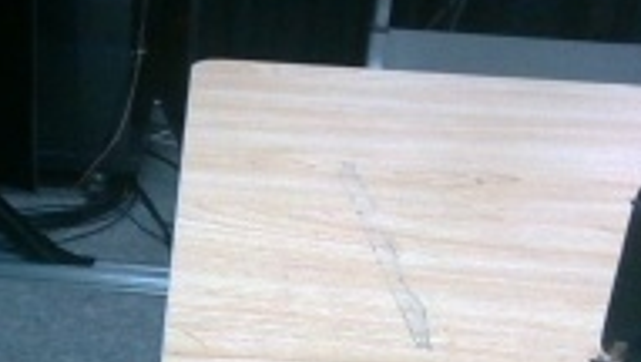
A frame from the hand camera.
depth excess of the spot at pixel <337, 18> over the spot at pixel <45, 336> - 47.5 cm.
depth of the table located at <491, 222> - 35.8 cm.
the spot at pixel <495, 92> camera depth - 53.0 cm.
the spot at pixel <619, 65> z-depth - 150.8 cm.
the spot at pixel <595, 112> distance from lens - 52.2 cm.
the spot at pixel <102, 289> distance from lens - 120.2 cm.
